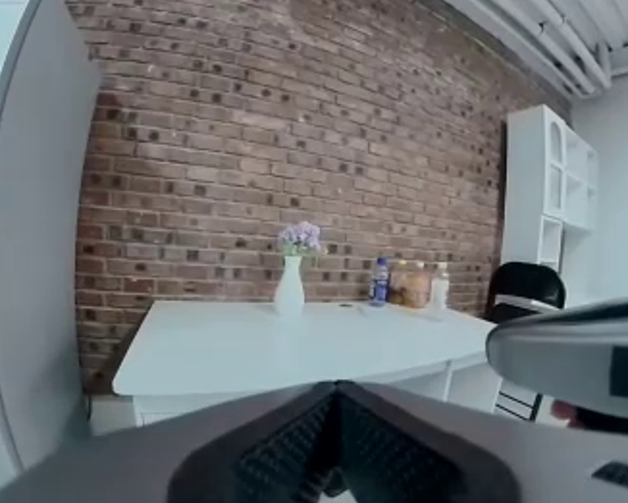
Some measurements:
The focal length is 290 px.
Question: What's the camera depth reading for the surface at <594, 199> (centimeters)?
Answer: 160 centimetres

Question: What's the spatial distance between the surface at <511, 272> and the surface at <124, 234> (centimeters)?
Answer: 187 centimetres

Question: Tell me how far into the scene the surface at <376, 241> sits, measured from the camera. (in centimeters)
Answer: 128 centimetres

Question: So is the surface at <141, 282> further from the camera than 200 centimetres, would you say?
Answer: no

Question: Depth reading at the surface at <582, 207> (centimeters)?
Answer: 151 centimetres

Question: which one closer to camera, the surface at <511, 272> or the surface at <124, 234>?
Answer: the surface at <124, 234>

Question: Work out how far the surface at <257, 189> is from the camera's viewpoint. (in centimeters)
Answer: 107 centimetres

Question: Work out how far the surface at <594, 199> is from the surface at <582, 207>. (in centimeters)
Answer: 28 centimetres

